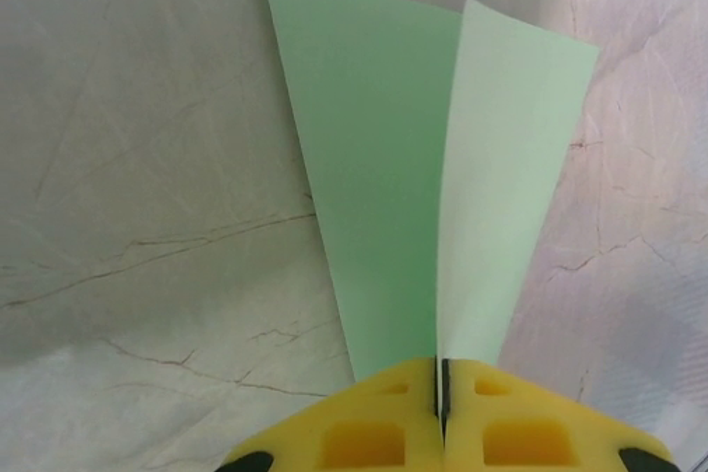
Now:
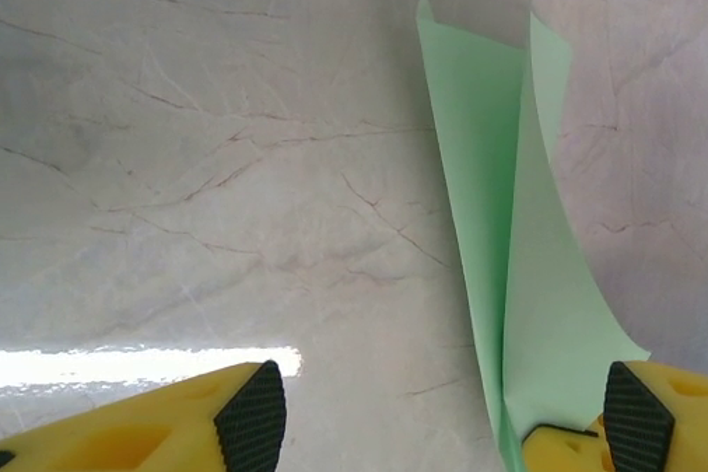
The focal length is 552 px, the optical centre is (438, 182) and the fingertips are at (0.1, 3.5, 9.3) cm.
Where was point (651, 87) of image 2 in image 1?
[629, 79]
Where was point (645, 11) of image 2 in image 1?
out of view
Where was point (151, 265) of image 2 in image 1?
out of view
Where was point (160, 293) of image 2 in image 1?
out of view
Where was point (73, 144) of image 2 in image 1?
out of view
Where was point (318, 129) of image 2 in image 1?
[23, 285]
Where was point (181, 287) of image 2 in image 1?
out of view
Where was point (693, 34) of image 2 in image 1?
[687, 0]
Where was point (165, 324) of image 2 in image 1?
out of view
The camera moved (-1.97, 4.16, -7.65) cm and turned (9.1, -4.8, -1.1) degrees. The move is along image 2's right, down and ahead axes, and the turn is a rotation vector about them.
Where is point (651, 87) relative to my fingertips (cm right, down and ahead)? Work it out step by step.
In image 1: (629, 79)
Lens distortion: small
With the camera's turn undone = (629, 79) rotated by (-9.1, 4.8, 1.1) degrees = (680, 170)
Parallax in y = 170 - 87 = 83 px
Pixels from centre = 170 - 182 = -12 px
Depth = (focal length * move down - pixels from centre * move ahead) / parallax = (552 * 4.16 - (-12) * (-7.65)) / 83 = (2296.32 - 91.8) / 83 = 2204.52 / 83 = 26.6 cm
Right of the camera = (x - centre x) * depth / focal length = (651 - 438) * 26.6 / 552 = 10.3 cm
Down from the camera = (y - centre y) * depth / focal length = (87 - 182) * 26.6 / 552 = -4.6 cm
From the fingertips = (right, down, depth) - fingertips = (10.3, -4.6, 26.6) - (0.1, 3.5, 9.3) = (10.2, -8.1, 17.3) cm
Between the fingers? no
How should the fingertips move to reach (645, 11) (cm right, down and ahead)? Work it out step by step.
In image 1: out of view, so can't triangulate
Estimated depth: about 24.6 cm
Right of the camera = (x - centre x) * depth / focal length = (645 - 438) * 24.6 / 552 = 9.2 cm
Down from the camera = (y - centre y) * depth / focal length = (11 - 182) * 24.6 / 552 = -7.6 cm
From the fingertips = (right, down, depth) - fingertips = (9.2, -7.6, 24.6) - (0.1, 3.5, 9.3) = (9.1, -11.1, 15.3) cm
Between the fingers? no
